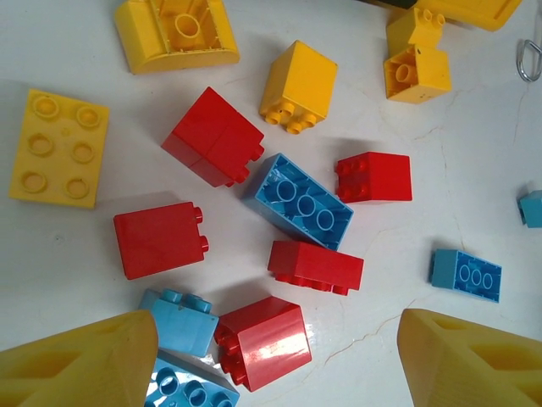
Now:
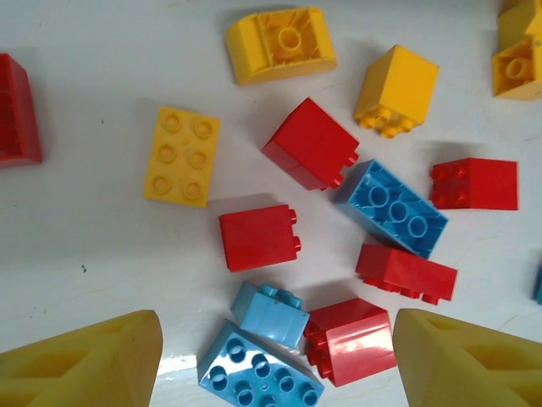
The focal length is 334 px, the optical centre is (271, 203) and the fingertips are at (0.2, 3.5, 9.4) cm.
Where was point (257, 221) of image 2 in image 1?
[157, 221]
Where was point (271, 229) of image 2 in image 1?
[174, 229]
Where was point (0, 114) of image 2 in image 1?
out of view
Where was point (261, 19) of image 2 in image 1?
[154, 2]
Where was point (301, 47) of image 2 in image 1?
[200, 35]
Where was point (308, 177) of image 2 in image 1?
[213, 172]
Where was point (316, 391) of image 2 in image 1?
[231, 400]
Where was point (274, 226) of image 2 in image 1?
[178, 226]
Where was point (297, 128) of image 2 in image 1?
[198, 119]
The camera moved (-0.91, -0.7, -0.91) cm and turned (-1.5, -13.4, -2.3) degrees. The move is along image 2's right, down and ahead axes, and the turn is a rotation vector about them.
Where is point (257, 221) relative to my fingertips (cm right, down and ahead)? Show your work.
Same point in image 1: (157, 221)
Lens distortion: small
Corrected for the turn = (157, 221) rotated by (1.5, 13.4, 2.3) degrees = (239, 209)
Disparity in x = 239 − 257 = -18 px
Pixels from centre = 239 − 271 = -32 px
Depth = (focal length × move right − pixels from centre × move ahead) / disparity = (334 × (-0.91) − (-32) × (-0.91)) / (-18) = (-303.94 − 29.12) / (-18) = -333.06 / (-18) = 18.5 cm
Right of the camera = (x − centre x) × depth / focal length = (257 − 271) × 18.5 / 334 = -0.8 cm
Down from the camera = (y − centre y) × depth / focal length = (221 − 203) × 18.5 / 334 = 1.0 cm
Offset = (right, down, depth) − fingertips = (-0.8, 1.0, 18.5) − (0.2, 3.5, 9.4) = (-1.0, -2.5, 9.1) cm
Between the fingers? no
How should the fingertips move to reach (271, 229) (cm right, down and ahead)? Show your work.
Same point in image 1: (174, 229)
Lens distortion: small
Corrected for the turn = (174, 229) rotated by (1.5, 13.4, 2.3) degrees = (254, 217)
Disparity in x = 254 − 271 = -17 px
Pixels from centre = 254 − 271 = -17 px
Depth = (focal length × move right − pixels from centre × move ahead) / disparity = (334 × (-0.91) − (-17) × (-0.91)) / (-17) = (-303.94 − 15.47) / (-17) = -319.41 / (-17) = 18.8 cm
Right of the camera = (x − centre x) × depth / focal length = (271 − 271) × 18.8 / 334 = 0.0 cm
Down from the camera = (y − centre y) × depth / focal length = (229 − 203) × 18.8 / 334 = 1.5 cm
Offset = (right, down, depth) − fingertips = (0.0, 1.5, 18.8) − (0.2, 3.5, 9.4) = (-0.2, -2.0, 9.4) cm
Between the fingers? no
